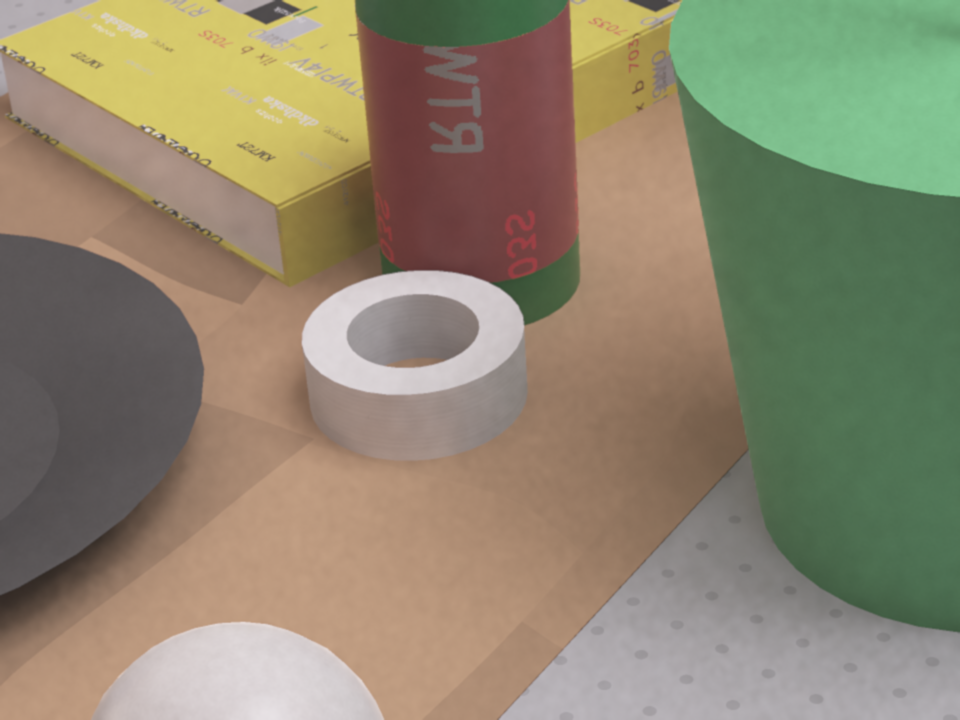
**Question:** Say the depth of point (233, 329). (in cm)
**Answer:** 55.9

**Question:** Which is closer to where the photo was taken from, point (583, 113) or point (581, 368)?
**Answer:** point (581, 368)

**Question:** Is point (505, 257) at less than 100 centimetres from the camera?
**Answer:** yep

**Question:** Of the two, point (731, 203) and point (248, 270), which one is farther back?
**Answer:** point (248, 270)

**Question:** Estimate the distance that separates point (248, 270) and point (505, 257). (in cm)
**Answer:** 8.1

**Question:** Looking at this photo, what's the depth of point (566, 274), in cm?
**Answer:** 55.6

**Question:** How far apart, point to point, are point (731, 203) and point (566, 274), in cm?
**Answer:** 14.7

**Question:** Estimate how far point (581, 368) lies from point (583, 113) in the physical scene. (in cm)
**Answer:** 11.7

